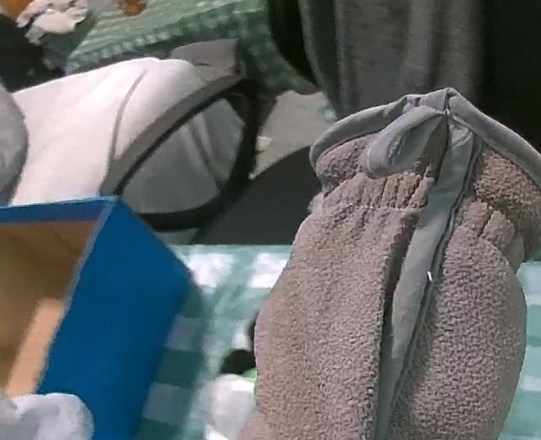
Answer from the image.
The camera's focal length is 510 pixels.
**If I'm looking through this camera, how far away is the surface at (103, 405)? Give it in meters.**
Depth: 0.336 m.

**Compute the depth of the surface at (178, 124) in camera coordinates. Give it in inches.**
Maybe 28.8 in.

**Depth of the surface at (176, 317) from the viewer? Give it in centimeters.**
41.7 cm, roughly.

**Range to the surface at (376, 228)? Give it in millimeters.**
It's 129 mm away.

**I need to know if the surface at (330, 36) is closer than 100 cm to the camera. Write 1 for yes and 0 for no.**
1

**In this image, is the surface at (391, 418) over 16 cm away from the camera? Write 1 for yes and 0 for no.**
0

